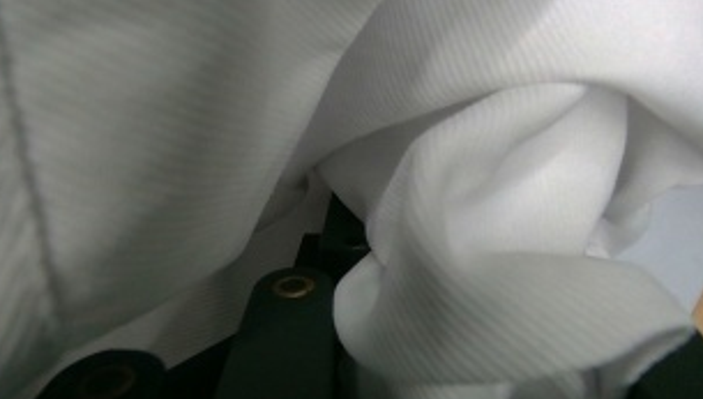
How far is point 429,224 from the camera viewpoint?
72 mm

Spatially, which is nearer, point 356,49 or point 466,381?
point 466,381

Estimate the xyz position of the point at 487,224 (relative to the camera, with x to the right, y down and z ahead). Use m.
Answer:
(0.021, 0.004, 0.076)

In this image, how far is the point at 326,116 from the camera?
0.315 feet

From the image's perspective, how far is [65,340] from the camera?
0.073 metres

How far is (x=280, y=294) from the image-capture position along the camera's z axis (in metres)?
0.077

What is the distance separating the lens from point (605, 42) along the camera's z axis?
3.07 inches

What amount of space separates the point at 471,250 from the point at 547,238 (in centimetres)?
1.6

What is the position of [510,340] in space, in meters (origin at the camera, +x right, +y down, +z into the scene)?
(0.020, 0.018, 0.063)

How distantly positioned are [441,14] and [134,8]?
4.6 cm

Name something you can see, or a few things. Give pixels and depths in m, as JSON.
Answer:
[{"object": "white garment", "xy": [515, 194], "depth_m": 0.079}]

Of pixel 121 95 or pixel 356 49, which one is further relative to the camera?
pixel 356 49

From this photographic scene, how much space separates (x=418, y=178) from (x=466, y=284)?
1.7 centimetres

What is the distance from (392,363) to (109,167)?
0.046 m

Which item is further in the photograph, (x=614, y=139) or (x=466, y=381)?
(x=614, y=139)

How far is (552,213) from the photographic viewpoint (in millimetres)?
80

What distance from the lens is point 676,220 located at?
226 mm

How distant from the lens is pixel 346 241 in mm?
97
